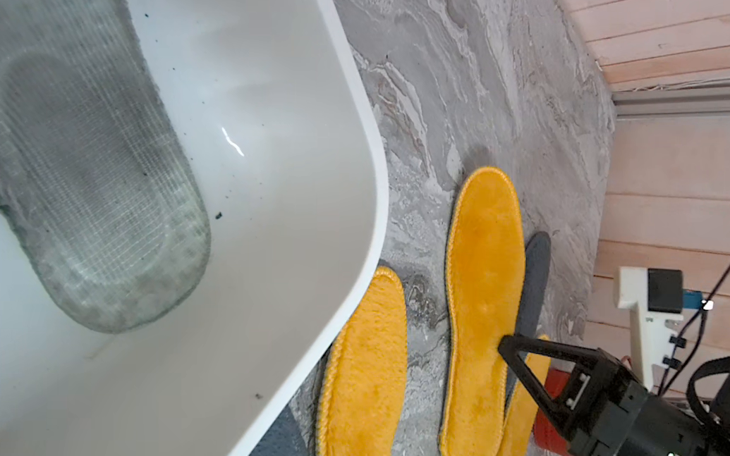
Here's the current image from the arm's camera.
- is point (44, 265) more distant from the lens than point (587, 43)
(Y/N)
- N.
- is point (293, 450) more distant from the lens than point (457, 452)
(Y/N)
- N.
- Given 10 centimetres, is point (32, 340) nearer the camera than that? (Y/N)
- N.
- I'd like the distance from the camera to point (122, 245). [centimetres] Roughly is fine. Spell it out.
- Nineteen centimetres.
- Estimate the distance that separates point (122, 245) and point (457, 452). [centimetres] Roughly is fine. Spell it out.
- Thirty-one centimetres.
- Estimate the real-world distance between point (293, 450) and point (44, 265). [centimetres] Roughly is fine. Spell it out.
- Fifteen centimetres.
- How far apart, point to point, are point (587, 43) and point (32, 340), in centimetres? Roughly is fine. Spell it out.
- Sixty-four centimetres.
